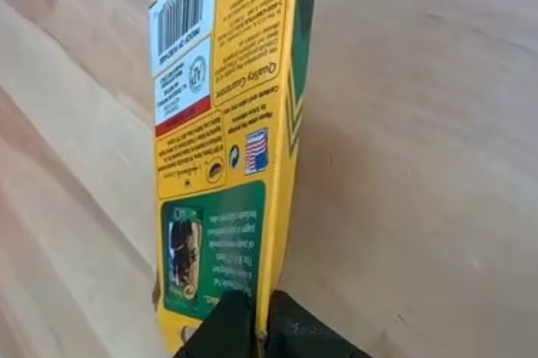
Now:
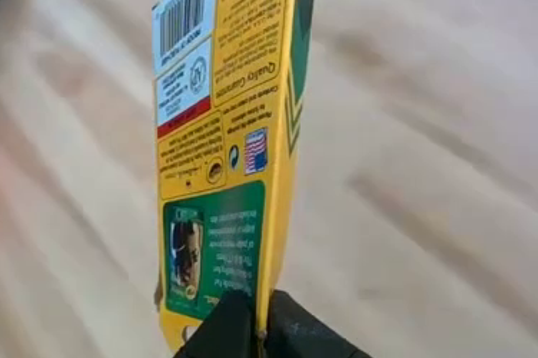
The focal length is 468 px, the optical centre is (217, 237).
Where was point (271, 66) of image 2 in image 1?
moved
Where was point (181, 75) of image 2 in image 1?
moved
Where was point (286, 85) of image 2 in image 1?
moved
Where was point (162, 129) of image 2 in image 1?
moved
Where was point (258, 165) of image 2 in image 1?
moved
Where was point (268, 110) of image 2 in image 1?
moved
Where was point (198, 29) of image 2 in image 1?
moved
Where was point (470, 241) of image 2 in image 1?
out of view
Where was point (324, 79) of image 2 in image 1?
out of view
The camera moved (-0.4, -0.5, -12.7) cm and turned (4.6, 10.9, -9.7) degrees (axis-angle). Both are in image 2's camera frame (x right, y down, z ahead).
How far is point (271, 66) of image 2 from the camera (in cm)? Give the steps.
In image 1: it moved, so can't triangulate
Depth ~ 9.8 cm
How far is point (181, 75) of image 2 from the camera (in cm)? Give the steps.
In image 1: it moved, so can't triangulate
Depth ~ 12.8 cm
